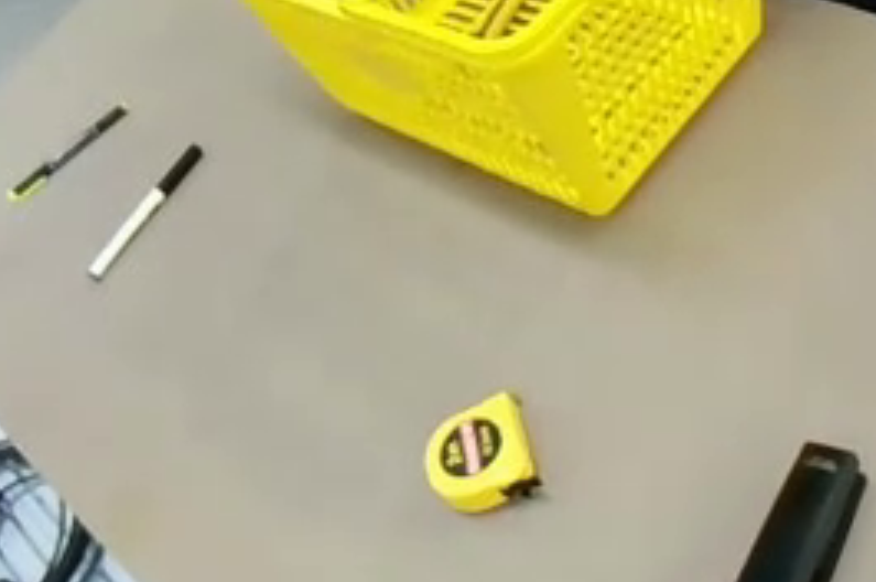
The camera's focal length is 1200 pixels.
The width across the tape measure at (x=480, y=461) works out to 5.9 cm.
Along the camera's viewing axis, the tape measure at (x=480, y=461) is 65.9 cm out.
